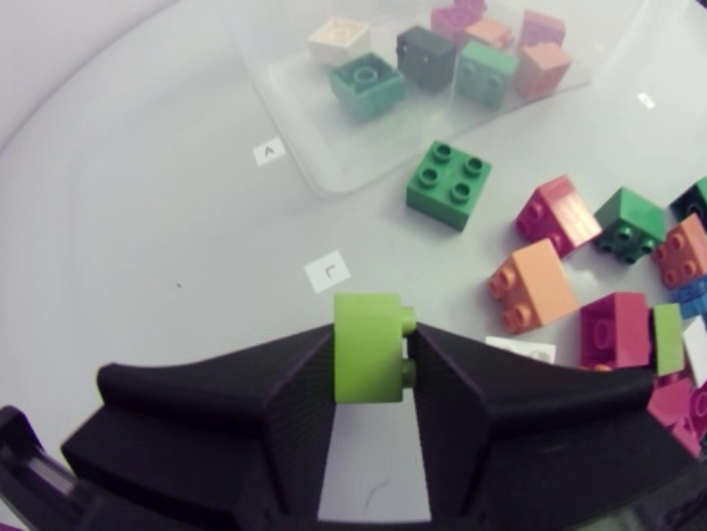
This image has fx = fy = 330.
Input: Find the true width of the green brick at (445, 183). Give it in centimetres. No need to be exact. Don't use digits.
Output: Three centimetres.
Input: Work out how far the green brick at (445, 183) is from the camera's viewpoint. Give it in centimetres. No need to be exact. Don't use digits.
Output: Fifteen centimetres.
